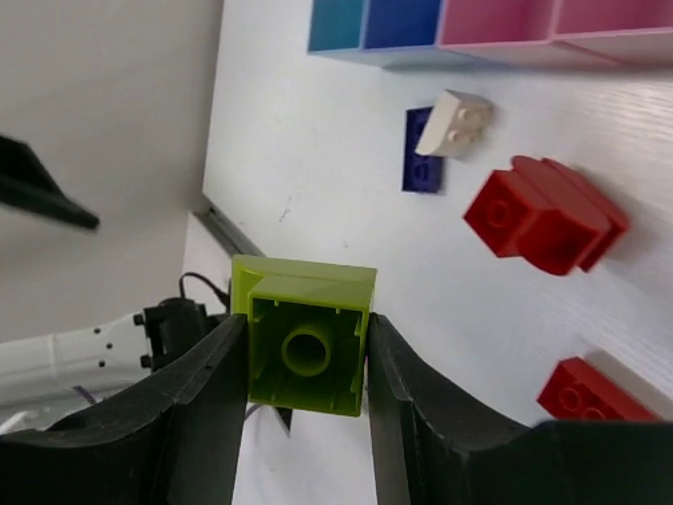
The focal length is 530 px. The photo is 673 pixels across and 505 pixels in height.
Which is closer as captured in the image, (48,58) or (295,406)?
(295,406)

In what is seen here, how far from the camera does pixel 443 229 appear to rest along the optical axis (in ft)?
1.30

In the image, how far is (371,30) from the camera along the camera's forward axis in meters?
0.35

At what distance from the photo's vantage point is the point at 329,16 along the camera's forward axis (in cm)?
41.2

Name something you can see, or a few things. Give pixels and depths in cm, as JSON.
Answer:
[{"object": "lime lego", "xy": [305, 347], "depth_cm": 14.3}]

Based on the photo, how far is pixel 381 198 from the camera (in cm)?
45.7

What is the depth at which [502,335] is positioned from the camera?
356mm

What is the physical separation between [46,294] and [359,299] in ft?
2.58

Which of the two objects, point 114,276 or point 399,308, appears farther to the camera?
point 114,276

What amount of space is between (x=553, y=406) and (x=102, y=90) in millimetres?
678

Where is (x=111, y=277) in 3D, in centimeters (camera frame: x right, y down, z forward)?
(-35.8, 4.0, 82.8)

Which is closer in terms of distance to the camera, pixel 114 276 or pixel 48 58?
pixel 48 58

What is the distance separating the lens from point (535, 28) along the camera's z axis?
32.0 centimetres

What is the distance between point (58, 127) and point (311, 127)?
381mm

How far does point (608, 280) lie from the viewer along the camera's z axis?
0.29 meters

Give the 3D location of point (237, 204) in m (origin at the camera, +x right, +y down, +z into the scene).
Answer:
(-0.136, -0.066, 0.718)

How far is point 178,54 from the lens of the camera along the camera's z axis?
0.74 m

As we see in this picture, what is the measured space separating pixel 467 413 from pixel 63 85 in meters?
0.75
